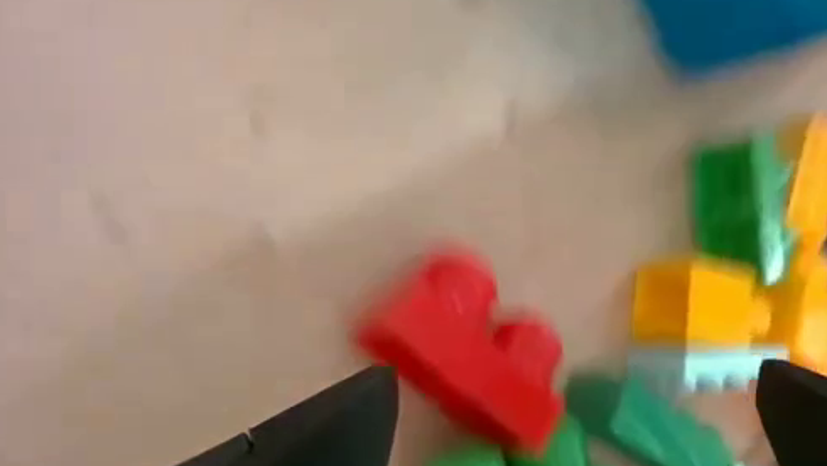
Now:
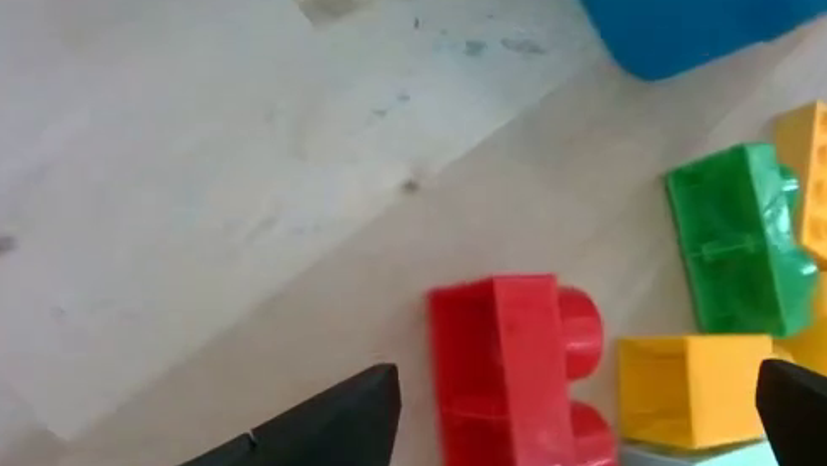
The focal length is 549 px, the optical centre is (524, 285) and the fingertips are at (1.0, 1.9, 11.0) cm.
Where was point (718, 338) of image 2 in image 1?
[713, 275]
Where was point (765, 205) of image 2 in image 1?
[761, 183]
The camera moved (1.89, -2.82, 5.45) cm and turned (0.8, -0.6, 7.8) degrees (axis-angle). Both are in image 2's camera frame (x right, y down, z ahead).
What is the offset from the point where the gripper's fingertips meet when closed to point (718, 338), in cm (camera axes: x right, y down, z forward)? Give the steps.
Same point in image 1: (713, 275)
Lens distortion: small
With the camera's turn undone = (713, 275) rotated by (-0.8, 0.6, -7.8) degrees = (717, 257)
Parallax in y = 257 - 338 = -81 px
Pixels from centre = 257 - 285 = -28 px
Depth = (focal length * move down - pixels from centre * move ahead) / parallax = (549 * (-2.82) - (-28) * 5.45) / (-81) = (-1548.18 - (-152.6)) / (-81) = -1395.58 / (-81) = 17.2 cm
Right of the camera = (x - centre x) * depth / focal length = (718 - 524) * 17.2 / 549 = 6.1 cm
Down from the camera = (y - centre y) * depth / focal length = (338 - 285) * 17.2 / 549 = 1.7 cm
From the fingertips = (right, down, depth) - fingertips = (6.1, 1.7, 17.2) - (1.0, 1.9, 11.0) = (5.1, -0.2, 6.2) cm
Would the fingertips close on that exact spot? no
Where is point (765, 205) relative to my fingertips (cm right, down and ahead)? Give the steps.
Same point in image 1: (761, 183)
Lens distortion: small
With the camera's turn undone = (761, 183) rotated by (-0.8, 0.6, -7.8) degrees = (752, 159)
Parallax in y = 159 - 205 = -46 px
Pixels from centre = 159 - 285 = -126 px
Depth = (focal length * move down - pixels from centre * move ahead) / parallax = (549 * (-2.82) - (-126) * 5.45) / (-46) = (-1548.18 - (-686.7)) / (-46) = -861.48 / (-46) = 18.7 cm
Right of the camera = (x - centre x) * depth / focal length = (765 - 524) * 18.7 / 549 = 8.2 cm
Down from the camera = (y - centre y) * depth / focal length = (205 - 285) * 18.7 / 549 = -2.7 cm
From the fingertips = (right, down, depth) - fingertips = (8.2, -2.7, 18.7) - (1.0, 1.9, 11.0) = (7.2, -4.6, 7.7) cm
Would the fingertips close on that exact spot? no
